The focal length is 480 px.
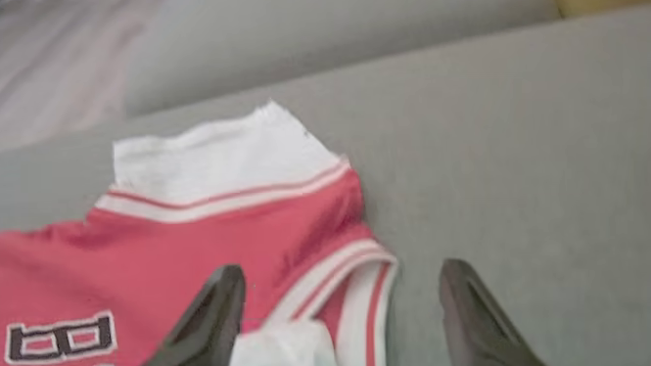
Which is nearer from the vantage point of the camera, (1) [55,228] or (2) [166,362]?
(2) [166,362]

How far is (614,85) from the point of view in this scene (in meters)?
0.303

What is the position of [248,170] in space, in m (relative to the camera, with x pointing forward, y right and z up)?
(0.304, -0.048, 0.007)

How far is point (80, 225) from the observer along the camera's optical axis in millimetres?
289

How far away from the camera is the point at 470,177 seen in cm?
26.0

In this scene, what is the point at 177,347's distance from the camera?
80 mm

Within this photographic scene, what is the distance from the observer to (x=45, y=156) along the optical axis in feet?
1.402

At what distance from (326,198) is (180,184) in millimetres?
111

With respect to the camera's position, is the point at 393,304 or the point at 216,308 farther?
the point at 393,304

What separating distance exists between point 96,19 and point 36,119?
959 millimetres

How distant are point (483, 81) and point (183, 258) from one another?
0.758 ft

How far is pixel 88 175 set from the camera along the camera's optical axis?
1.209 ft

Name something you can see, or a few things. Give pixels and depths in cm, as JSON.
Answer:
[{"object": "collar", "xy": [348, 288], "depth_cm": 21.7}]

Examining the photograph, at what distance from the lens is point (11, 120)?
1.598 m

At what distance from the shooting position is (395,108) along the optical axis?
0.337 metres

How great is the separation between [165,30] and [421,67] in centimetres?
44.9

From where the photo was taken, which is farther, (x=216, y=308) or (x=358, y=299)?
(x=358, y=299)

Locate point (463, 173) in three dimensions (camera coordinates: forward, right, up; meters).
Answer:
(0.264, 0.075, 0.005)
